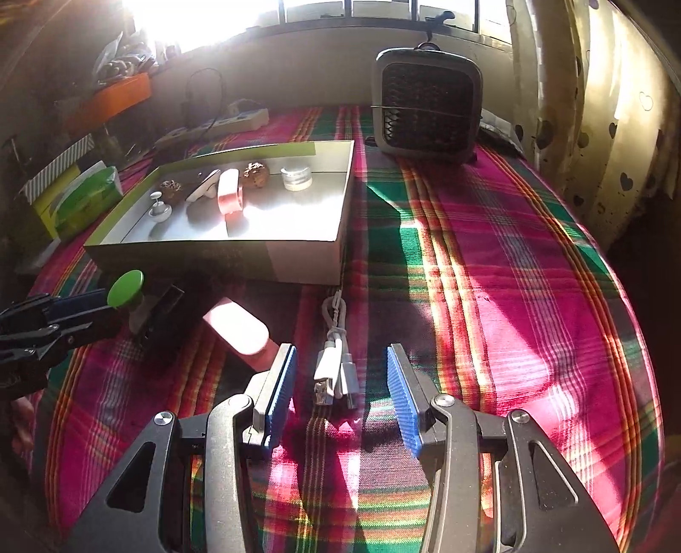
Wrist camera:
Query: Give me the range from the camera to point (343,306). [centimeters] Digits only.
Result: 14.4
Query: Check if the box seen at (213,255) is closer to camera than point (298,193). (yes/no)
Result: yes
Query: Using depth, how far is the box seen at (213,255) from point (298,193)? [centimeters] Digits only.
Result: 10.8
